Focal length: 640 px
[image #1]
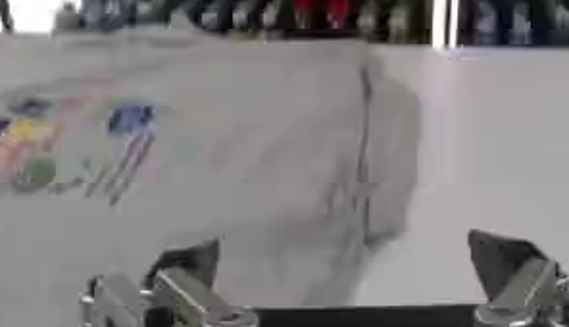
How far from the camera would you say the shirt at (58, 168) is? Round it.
45cm.
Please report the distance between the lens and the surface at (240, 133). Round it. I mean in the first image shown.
48cm.
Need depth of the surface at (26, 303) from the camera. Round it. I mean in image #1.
34cm.
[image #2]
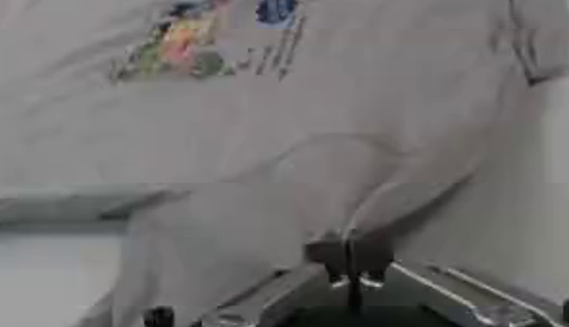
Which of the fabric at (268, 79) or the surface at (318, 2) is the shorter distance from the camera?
The fabric at (268, 79).
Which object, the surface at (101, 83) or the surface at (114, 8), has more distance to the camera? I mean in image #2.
The surface at (114, 8).
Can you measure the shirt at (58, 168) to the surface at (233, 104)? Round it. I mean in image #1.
14cm.
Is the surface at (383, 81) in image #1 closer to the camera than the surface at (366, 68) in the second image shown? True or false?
False.
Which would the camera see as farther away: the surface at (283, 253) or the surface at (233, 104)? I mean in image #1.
The surface at (233, 104).
